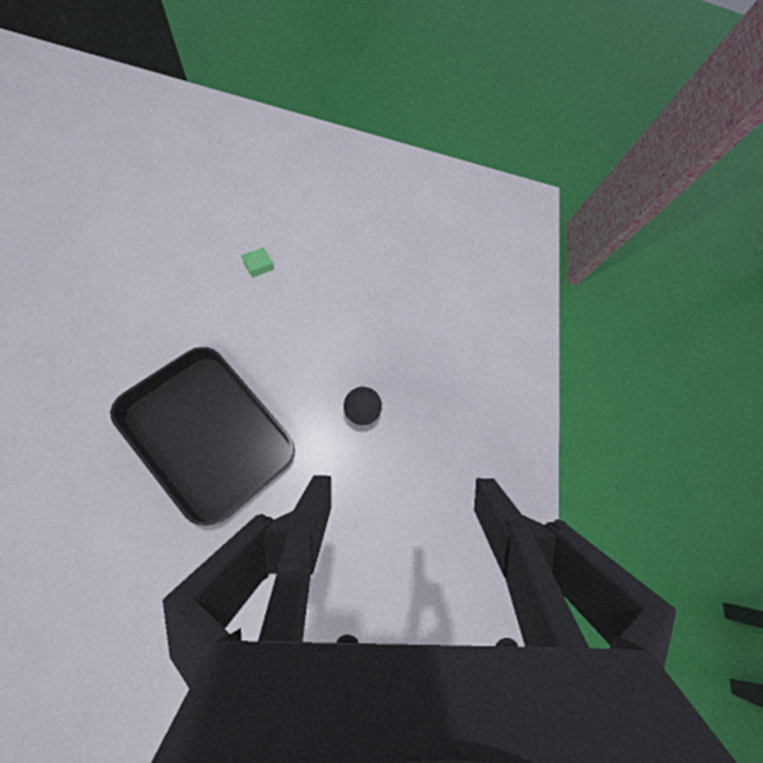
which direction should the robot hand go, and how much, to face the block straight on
Left: 16.6 cm, up: 14.5 cm.
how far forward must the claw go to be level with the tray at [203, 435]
About 19.3 cm.
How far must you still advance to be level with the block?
About 30.0 cm.
